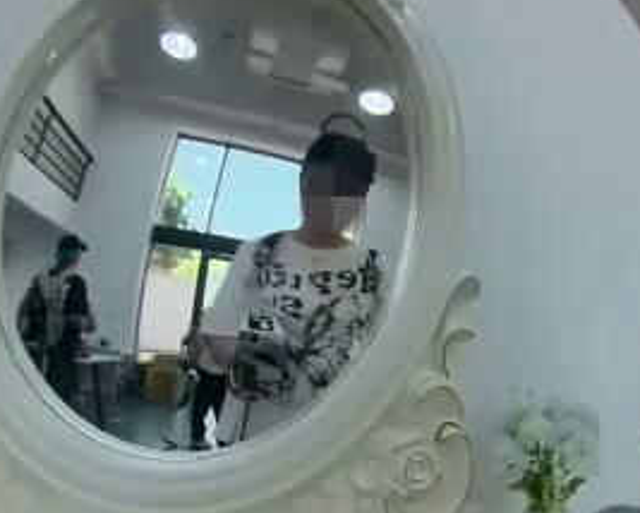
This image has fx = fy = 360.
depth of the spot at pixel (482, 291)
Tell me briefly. 42.4 centimeters from the camera.
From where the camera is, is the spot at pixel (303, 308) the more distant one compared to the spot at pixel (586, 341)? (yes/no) No
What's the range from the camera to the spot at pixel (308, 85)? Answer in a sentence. The spot at pixel (308, 85) sits about 43.7 centimeters away.
